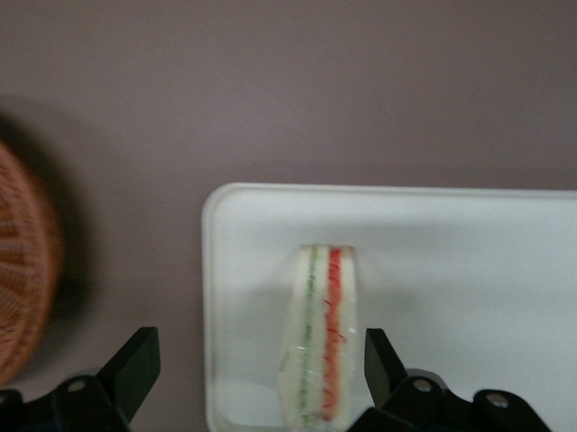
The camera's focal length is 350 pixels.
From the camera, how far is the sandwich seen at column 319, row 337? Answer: I'd say 0.287 meters.
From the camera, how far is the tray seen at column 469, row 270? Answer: I'd say 0.319 meters.
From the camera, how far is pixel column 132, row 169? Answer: I'd say 0.326 meters.
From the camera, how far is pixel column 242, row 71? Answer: I'd say 0.309 meters.
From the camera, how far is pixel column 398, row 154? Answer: I'd say 0.310 meters.
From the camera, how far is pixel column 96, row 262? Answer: I'd say 0.340 meters.
